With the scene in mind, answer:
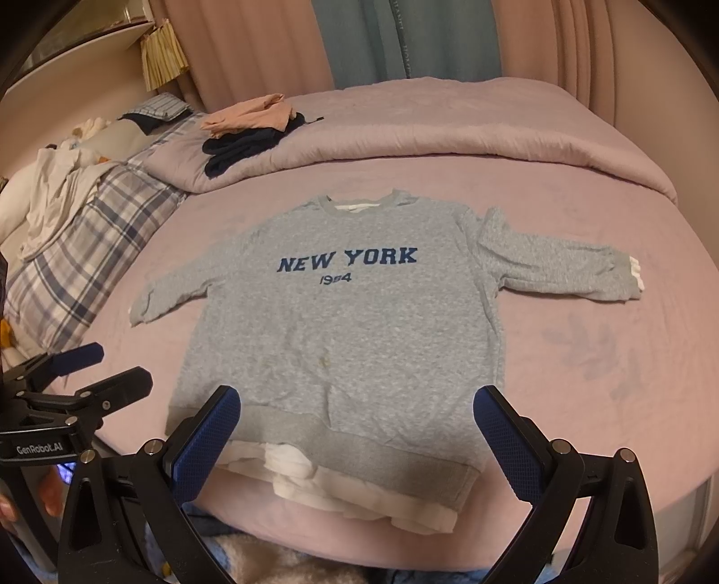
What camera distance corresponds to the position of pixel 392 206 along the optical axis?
458 mm

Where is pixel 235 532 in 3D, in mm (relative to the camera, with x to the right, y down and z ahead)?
(-131, 237, 201)

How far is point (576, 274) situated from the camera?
281 mm

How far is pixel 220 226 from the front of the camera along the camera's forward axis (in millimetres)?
555

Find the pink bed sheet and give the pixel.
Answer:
(607, 404)

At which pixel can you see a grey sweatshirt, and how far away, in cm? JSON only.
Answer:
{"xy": [342, 342], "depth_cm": 31.2}

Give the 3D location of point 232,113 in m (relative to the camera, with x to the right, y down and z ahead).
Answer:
(-0.351, -0.548, 0.572)

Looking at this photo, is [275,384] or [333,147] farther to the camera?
[333,147]

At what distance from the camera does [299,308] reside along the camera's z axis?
1.159 feet

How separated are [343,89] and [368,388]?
134.6 centimetres

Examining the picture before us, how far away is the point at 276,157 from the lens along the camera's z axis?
2.123ft

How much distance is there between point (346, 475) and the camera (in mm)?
207

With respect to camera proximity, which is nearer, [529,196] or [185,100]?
[529,196]

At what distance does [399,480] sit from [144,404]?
0.370m

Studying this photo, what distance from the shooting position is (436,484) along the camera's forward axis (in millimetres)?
188

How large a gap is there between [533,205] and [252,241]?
0.536 meters

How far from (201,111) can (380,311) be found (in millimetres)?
1493

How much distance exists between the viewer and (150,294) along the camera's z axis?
454mm

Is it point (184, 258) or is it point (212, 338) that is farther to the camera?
point (184, 258)
